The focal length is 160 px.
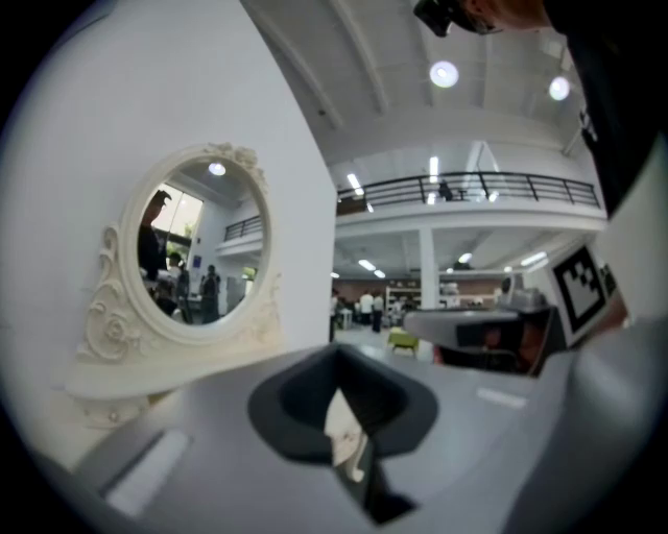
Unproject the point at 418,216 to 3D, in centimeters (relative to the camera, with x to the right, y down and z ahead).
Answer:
(260.4, -161.6, 463.8)

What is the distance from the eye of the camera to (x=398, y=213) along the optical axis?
4.750m

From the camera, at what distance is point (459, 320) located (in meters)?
0.109

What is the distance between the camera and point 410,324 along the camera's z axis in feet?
0.461

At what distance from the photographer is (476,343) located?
0.094 m

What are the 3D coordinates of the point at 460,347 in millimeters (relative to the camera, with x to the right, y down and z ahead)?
(102, 67, 102)

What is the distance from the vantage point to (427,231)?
4.484 m

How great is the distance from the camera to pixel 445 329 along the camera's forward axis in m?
0.116

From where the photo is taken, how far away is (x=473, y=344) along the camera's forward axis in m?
0.097

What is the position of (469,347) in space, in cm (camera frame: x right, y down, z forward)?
(10.8, 6.6, 9.8)

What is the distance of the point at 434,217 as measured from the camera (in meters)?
4.479

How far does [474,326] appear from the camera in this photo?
0.099 meters
